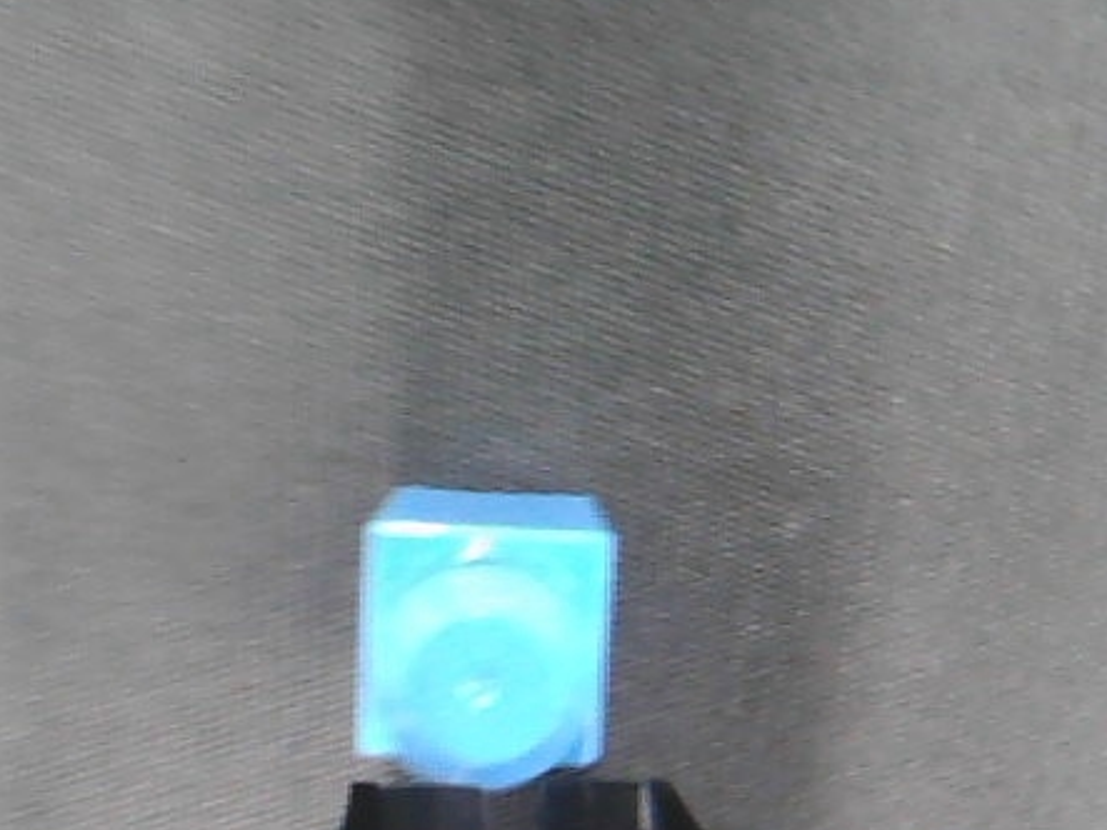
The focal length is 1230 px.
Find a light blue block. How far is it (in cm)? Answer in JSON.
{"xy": [486, 588], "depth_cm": 15.1}
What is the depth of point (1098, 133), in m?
0.181
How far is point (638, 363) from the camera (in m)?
0.187
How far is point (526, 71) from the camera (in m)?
0.180
